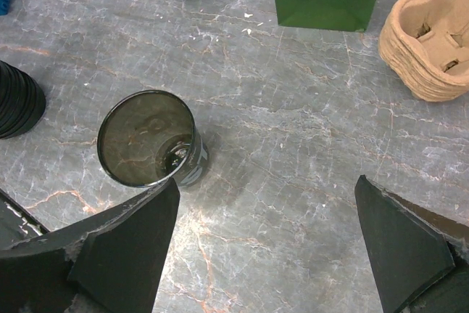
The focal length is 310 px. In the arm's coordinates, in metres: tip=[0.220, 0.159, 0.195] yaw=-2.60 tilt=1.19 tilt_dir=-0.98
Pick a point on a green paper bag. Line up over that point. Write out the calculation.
Green paper bag: at (325, 2)
Spot straight below the gripper: (287, 220)
Offset right in the image ≈ 0.048 m
Offset up in the image ≈ 0.230 m
Image right, in the arm's axes = (cos(yaw), sin(yaw)) = (cos(-2.60), sin(-2.60)) = (-0.857, -0.516)
Image up, in the arm's axes = (-sin(yaw), cos(yaw)) = (0.516, -0.857)
Move = offset right × image right + offset up × image up = 0.048 × (-0.857, -0.516) + 0.230 × (0.516, -0.857) = (0.078, -0.222) m
New position = tip + move = (0.220, 0.159) + (0.078, -0.222) = (0.298, -0.063) m
Distance to move = √(0.078² + (-0.222)²) = 0.235 m
Lined up already (within 0.02 m)? 0.235 ≥ 0.02, so no
